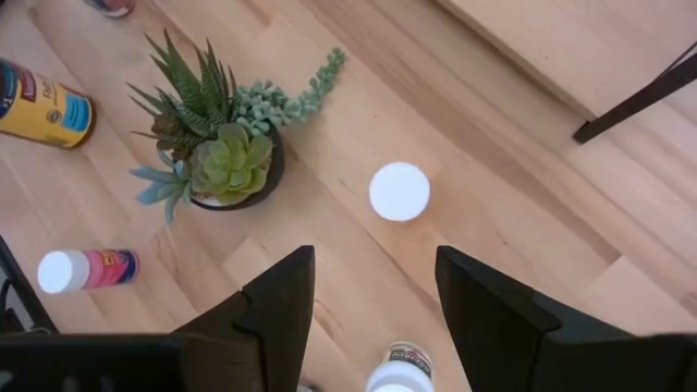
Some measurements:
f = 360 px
Question: I'd like to know the vertical offset, gripper frame, from my fingers' line to the white cap located at (63, 266). I need it in inches.
Answer: 4.3 down

Question: Sideways adjustment for the white cap located at (63, 266) in inches?
Answer: 10.3 to the left

Question: Tool tip moves 3 inches along its heading. Still short of the white cap located at (63, 266) afterwards? (Y/N)
Answer: Y

